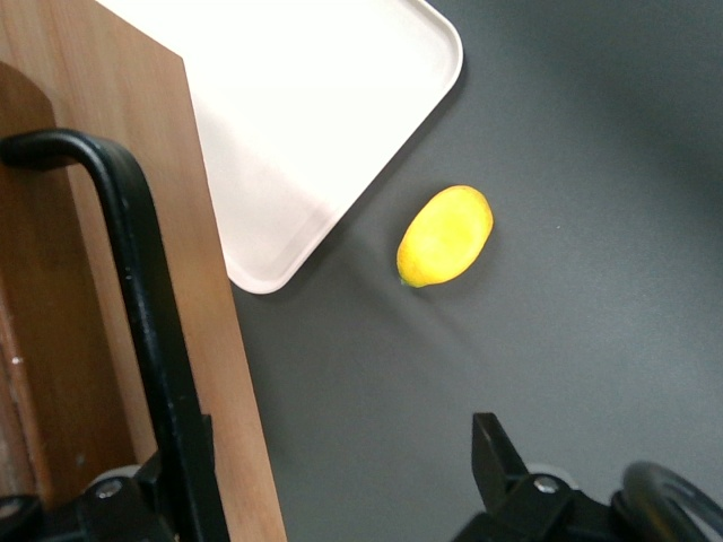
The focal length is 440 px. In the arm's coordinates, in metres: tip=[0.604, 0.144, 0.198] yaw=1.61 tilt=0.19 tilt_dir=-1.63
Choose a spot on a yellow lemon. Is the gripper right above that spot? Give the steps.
Yellow lemon: at (445, 237)
Going straight down, the gripper lands at: (404, 305)
Error right in the image ≈ 0.034 m
Error up in the image ≈ 0.058 m
Image right, in the arm's axes = (cos(yaw), sin(yaw)) = (cos(1.61), sin(1.61)) = (-0.039, 0.999)
Image up, in the arm's axes = (-sin(yaw), cos(yaw)) = (-0.999, -0.039)
Move = error right × image right + error up × image up = 0.034 × (-0.039, 0.999) + 0.058 × (-0.999, -0.039) = (-0.059, 0.032) m
Goal = tip + move = (0.604, 0.144) + (-0.059, 0.032) = (0.545, 0.176) m
Length of the move = √((-0.059)² + 0.032²) = 0.067 m
Lined up (within 0.02 m)? 0.067 ≥ 0.02, so no
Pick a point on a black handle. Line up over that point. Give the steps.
Black handle: at (46, 149)
Going straight down, the gripper lands at: (404, 305)
Error right in the image ≈ -0.063 m
Error up in the image ≈ 0.091 m
Image right, in the arm's axes = (cos(yaw), sin(yaw)) = (cos(1.61), sin(1.61)) = (-0.039, 0.999)
Image up, in the arm's axes = (-sin(yaw), cos(yaw)) = (-0.999, -0.039)
Move = error right × image right + error up × image up = -0.063 × (-0.039, 0.999) + 0.091 × (-0.999, -0.039) = (-0.088, -0.066) m
Goal = tip + move = (0.604, 0.144) + (-0.088, -0.066) = (0.516, 0.078) m
Length of the move = √((-0.088)² + (-0.066)²) = 0.110 m
Lined up before moving (within 0.02 m)? 0.110 ≥ 0.02, so no
